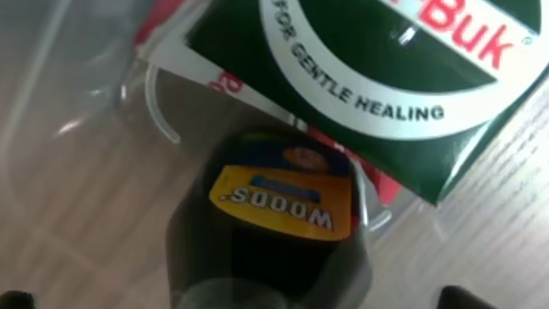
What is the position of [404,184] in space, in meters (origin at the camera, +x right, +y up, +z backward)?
(0.026, -0.006, -0.104)

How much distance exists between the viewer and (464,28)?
0.09 m

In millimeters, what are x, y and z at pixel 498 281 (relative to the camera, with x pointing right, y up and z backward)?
(80, -46, -190)

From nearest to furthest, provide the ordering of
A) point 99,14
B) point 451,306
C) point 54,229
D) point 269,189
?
point 451,306, point 269,189, point 99,14, point 54,229

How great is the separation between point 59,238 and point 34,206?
0.057 ft

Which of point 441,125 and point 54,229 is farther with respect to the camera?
point 54,229

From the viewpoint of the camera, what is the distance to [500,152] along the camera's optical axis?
17.3 centimetres

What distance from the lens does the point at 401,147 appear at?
0.10m

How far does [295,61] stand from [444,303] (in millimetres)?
52

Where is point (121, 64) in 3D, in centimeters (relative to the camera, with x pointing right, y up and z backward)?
(-5.6, 3.3, -17.6)

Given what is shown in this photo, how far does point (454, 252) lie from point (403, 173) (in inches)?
3.87

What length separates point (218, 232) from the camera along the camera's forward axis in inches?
4.51

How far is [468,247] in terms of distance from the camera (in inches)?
7.35

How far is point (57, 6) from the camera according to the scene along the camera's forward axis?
17.1cm

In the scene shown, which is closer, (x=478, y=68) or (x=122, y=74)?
(x=478, y=68)

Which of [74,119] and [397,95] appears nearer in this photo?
[397,95]

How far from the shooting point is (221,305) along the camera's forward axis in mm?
99

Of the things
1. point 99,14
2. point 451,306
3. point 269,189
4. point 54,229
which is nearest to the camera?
point 451,306

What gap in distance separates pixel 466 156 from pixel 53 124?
151 millimetres

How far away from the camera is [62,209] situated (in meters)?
0.20

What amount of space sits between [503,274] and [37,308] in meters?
0.19

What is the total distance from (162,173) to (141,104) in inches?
1.11

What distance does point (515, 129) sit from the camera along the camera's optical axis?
6.69 inches
